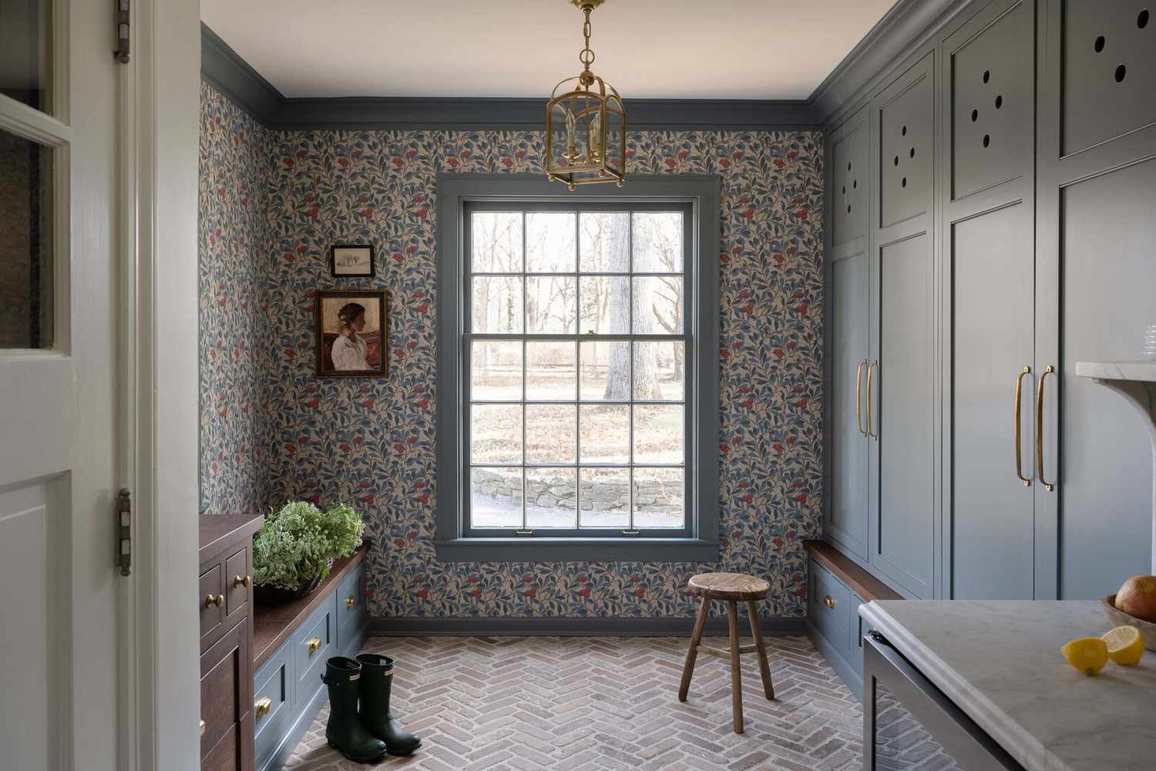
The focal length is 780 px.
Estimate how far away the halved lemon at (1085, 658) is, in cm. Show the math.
Opposite edges: (1062, 655), (1109, 655)
Physical size ≈ 8.0 cm
Apparent size = 1109 − 1062 = 47 px
Distance from the camera = focal length × physical size / apparent size = 780 × 8.0 / 47 = 132.8 cm
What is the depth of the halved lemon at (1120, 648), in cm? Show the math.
Opposite edges: (1101, 640), (1144, 640)
Physical size ≈ 7.4 cm
Apparent size = 1144 − 1101 = 43 px
Distance from the camera = focal length × physical size / apparent size = 780 × 7.4 / 43 = 134.2 cm
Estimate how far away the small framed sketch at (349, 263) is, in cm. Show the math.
Opposite edges: (330, 261), (374, 261)
Physical size ≈ 24.9 cm
Apparent size = 374 − 330 = 44 px
Distance from the camera = focal length × physical size / apparent size = 780 × 24.9 / 44 = 441.4 cm
